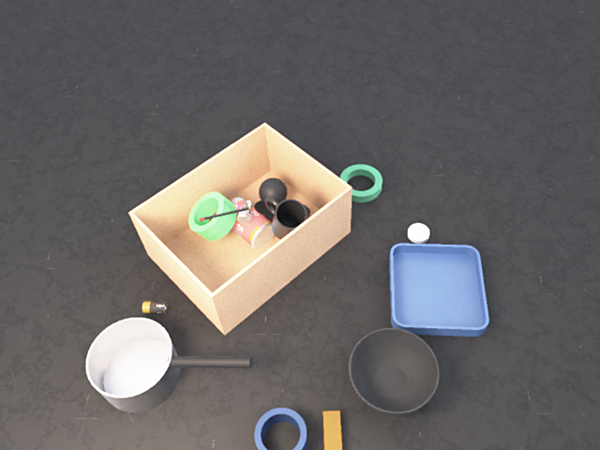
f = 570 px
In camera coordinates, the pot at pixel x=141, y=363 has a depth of 1.23 m.
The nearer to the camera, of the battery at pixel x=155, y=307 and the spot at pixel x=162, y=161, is the battery at pixel x=155, y=307.
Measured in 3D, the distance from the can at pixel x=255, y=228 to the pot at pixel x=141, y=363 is 0.39 m.
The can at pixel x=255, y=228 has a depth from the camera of 1.35 m.
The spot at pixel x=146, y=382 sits 1.21 m from the camera.
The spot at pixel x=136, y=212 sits 1.28 m from the camera.
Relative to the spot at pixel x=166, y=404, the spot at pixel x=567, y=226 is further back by 0.22 m.
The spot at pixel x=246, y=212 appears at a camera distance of 1.34 m.
